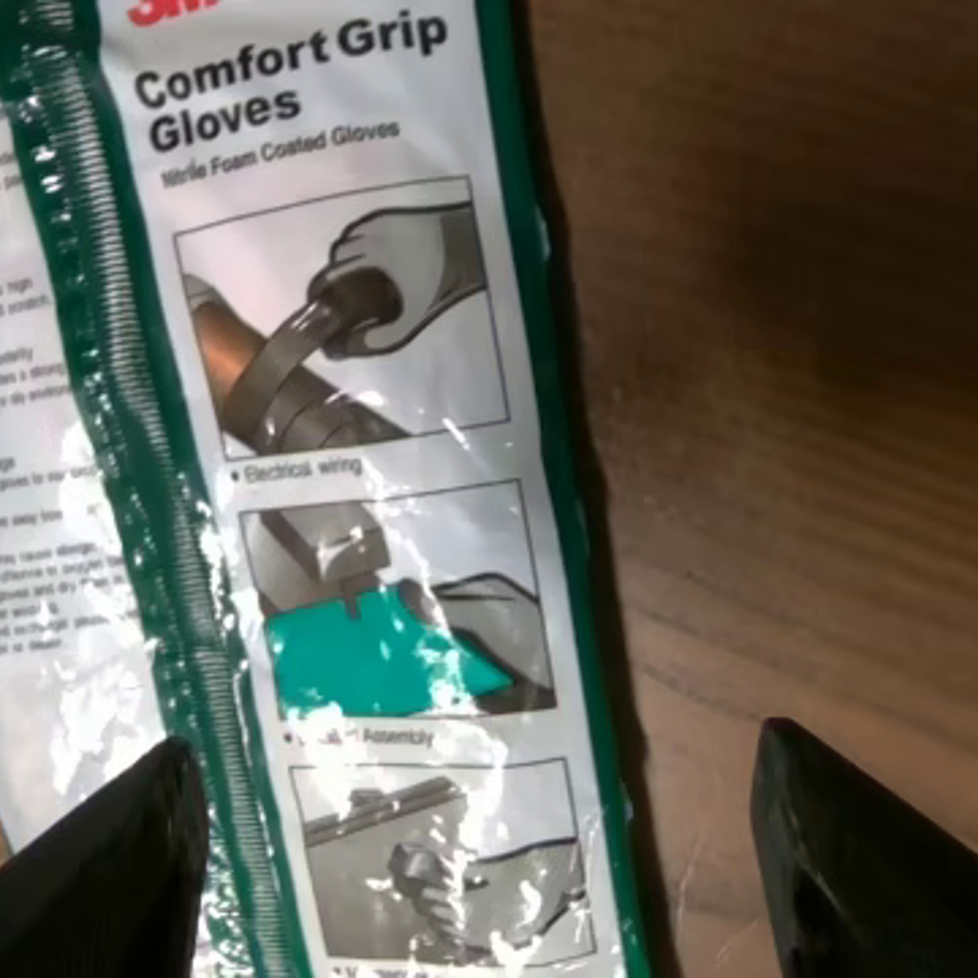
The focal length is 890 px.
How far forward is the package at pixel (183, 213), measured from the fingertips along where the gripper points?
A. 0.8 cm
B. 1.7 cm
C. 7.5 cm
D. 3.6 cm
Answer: C
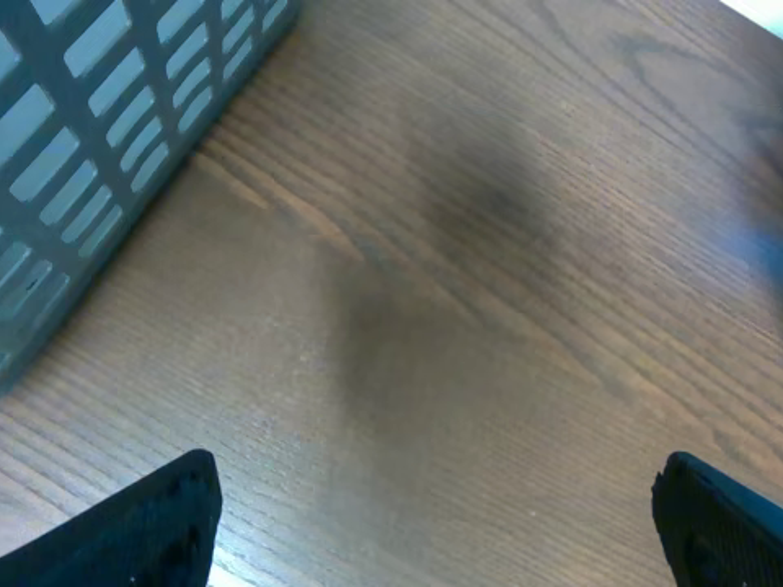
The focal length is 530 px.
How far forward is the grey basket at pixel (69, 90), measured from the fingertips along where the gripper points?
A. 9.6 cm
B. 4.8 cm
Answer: A
